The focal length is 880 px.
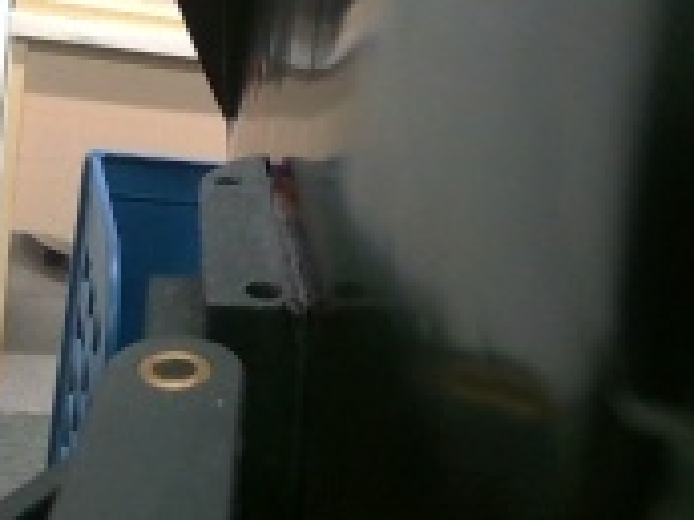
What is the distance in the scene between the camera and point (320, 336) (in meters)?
0.090

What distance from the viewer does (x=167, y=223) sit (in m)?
0.255

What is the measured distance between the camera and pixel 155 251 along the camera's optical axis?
0.840 feet

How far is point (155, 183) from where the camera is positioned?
25.0 cm

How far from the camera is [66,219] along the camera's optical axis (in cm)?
151.8

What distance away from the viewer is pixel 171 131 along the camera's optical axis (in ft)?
4.940

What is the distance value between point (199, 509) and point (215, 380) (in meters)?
0.015

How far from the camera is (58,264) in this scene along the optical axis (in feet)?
7.001

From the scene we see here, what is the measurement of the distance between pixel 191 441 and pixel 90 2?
4.986 feet

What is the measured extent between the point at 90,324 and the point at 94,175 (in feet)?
0.130

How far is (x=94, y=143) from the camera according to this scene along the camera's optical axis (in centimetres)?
147.3

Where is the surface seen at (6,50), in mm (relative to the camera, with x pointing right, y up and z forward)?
(-556, 341, 1341)

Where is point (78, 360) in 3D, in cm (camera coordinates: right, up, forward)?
(-7.4, -2.8, 23.5)

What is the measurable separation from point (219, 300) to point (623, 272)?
45 mm
